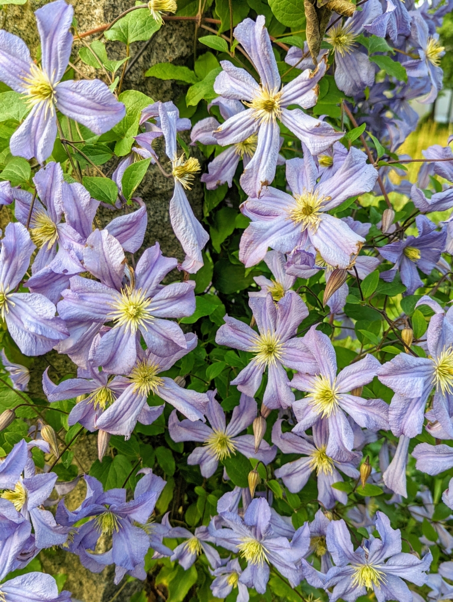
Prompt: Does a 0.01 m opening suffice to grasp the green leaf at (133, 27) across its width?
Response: no

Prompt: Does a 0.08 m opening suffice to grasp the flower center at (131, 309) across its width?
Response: yes

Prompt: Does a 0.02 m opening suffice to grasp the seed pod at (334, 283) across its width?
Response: yes

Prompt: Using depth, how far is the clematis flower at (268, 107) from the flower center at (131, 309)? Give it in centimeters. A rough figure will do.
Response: 18 cm

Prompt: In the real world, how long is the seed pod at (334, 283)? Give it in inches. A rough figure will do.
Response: 1 in

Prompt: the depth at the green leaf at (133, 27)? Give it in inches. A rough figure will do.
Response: 22 in

